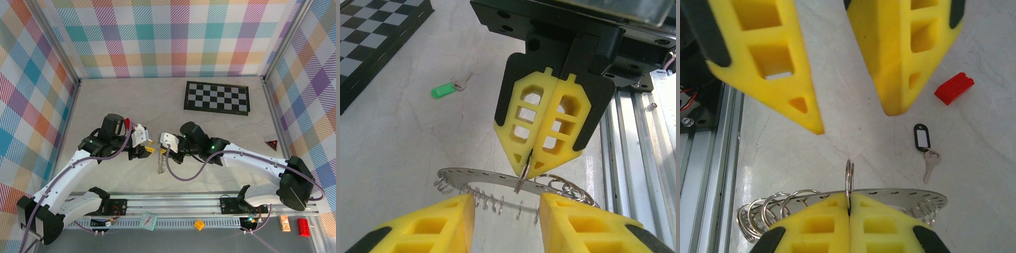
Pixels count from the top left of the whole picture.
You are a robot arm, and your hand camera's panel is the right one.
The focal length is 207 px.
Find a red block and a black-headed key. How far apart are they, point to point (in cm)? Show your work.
Red block: at (954, 88), depth ≈ 34.5 cm
Black-headed key: at (922, 139), depth ≈ 31.0 cm
Gap in the image plane ≈ 10.7 cm
Depth gap = 34.5 - 31.0 = 3.5 cm
Straight-line distance = √(gap in the image plane² + depth gap²) = √(10.7² + 3.5²) = 11.3 cm
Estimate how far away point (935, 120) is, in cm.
33.4
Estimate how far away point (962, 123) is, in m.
0.34
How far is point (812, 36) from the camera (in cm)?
41.6
